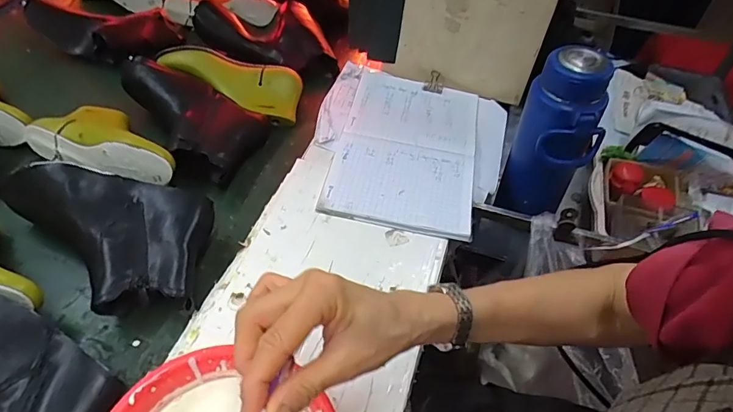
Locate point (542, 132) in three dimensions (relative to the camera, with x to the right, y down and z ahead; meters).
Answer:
(0.235, -0.098, 0.613)

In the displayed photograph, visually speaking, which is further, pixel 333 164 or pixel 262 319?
pixel 333 164

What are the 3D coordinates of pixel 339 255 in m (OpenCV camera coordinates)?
(-0.033, 0.061, 0.567)

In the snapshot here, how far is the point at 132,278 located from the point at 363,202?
290 millimetres

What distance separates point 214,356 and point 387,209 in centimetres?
29.7

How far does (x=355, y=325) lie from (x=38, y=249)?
49.5 centimetres

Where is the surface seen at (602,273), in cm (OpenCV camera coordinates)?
(21.2, 6.1, 41.3)

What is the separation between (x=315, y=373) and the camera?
286 millimetres

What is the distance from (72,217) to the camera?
555mm

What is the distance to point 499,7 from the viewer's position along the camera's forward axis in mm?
689

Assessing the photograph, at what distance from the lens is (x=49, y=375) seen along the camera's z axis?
42.9 cm

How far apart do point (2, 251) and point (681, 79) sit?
1339 millimetres

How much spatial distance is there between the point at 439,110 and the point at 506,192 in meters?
0.178

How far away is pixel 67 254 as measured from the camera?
0.575 metres

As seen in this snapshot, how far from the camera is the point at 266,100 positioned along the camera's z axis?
75.1cm

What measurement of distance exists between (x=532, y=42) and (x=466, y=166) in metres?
0.254

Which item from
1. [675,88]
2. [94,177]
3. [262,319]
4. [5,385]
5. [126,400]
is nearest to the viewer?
[262,319]

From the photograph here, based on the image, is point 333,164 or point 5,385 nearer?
point 5,385

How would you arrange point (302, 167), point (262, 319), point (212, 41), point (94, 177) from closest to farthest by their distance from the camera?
point (262, 319) < point (94, 177) < point (302, 167) < point (212, 41)

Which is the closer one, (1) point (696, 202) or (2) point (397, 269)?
(2) point (397, 269)

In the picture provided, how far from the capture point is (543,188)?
0.692 metres

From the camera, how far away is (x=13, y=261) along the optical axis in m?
0.576

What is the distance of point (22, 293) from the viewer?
475 mm
